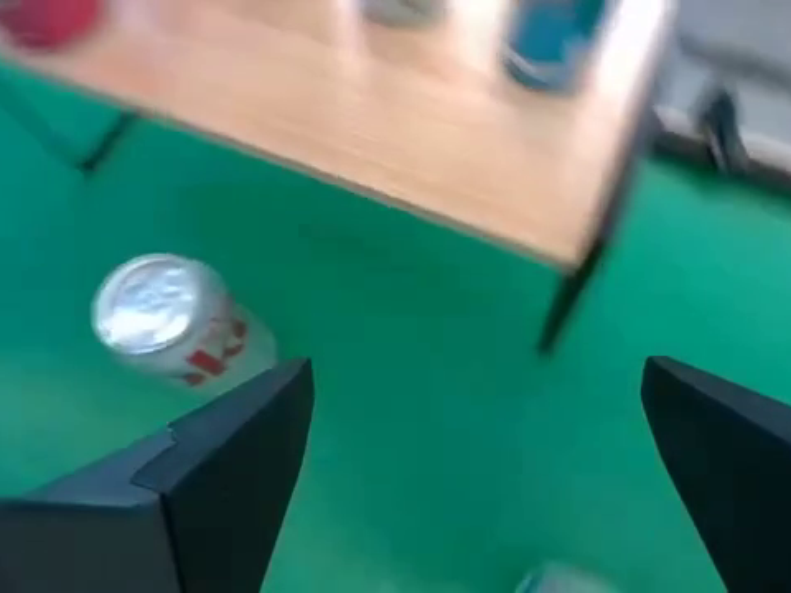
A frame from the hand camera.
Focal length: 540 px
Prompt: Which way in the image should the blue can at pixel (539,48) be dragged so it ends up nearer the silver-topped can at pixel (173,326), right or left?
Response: left

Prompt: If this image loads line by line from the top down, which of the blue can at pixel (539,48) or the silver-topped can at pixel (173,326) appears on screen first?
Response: the blue can

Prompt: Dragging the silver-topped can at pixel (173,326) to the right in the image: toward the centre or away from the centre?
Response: toward the centre

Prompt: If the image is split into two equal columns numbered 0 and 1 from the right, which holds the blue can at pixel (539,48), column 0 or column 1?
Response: column 0

